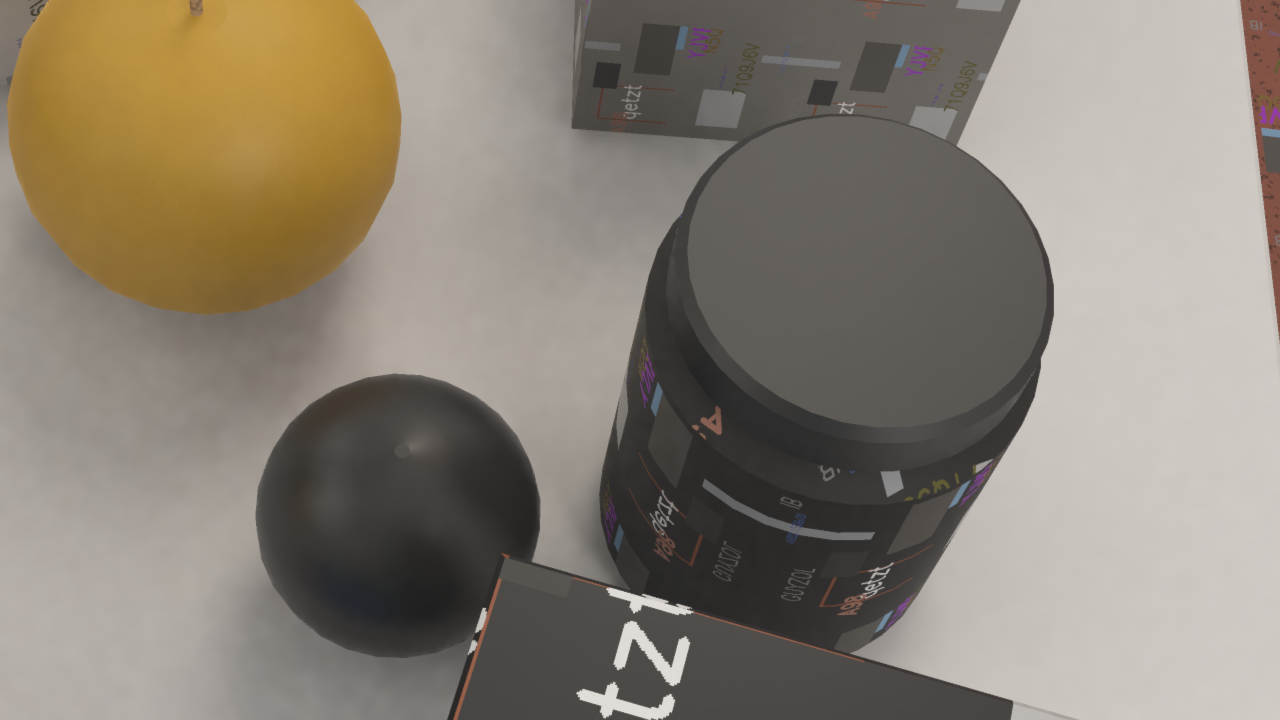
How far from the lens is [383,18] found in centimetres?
51.0

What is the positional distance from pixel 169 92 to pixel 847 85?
16.3 cm

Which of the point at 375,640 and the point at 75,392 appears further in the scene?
the point at 75,392

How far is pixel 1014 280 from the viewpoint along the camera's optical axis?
1.201 feet

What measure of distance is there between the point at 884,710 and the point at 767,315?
10.7 cm

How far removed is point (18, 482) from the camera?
437 millimetres

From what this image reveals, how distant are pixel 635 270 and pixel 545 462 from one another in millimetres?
55

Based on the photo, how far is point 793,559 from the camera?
0.385 m

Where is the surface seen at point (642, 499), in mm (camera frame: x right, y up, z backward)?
(0, -27, -405)

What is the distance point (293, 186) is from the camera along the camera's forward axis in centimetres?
41.3

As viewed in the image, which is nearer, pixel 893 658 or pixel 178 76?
pixel 178 76

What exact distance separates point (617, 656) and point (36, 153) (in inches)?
8.21

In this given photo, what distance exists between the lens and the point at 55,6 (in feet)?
1.379

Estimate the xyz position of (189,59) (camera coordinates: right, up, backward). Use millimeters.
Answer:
(-89, 59, -405)

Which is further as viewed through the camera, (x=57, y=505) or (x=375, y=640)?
(x=57, y=505)

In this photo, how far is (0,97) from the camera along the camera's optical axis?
0.484 m

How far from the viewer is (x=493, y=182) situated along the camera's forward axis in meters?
0.490
